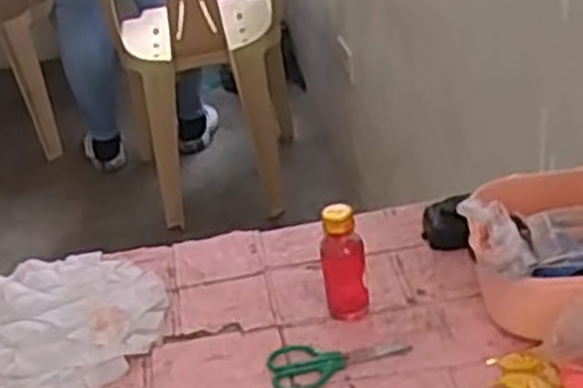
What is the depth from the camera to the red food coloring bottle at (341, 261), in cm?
63.7
